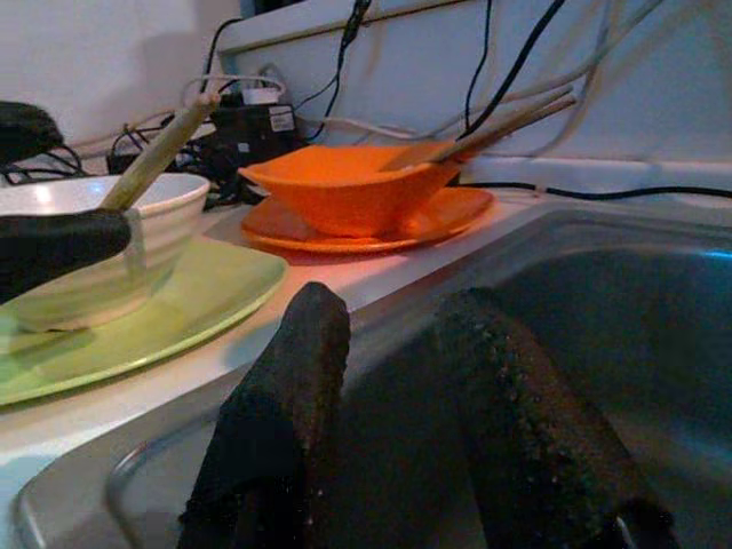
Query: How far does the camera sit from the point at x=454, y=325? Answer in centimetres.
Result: 9.1 centimetres.
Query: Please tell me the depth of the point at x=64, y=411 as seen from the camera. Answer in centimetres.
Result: 19.0 centimetres.
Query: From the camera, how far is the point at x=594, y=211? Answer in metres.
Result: 0.384 metres.
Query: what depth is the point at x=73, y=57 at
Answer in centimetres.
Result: 64.6 centimetres.
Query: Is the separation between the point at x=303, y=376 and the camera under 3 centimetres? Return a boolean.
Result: False
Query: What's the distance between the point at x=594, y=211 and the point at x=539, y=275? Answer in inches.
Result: 4.6 inches.
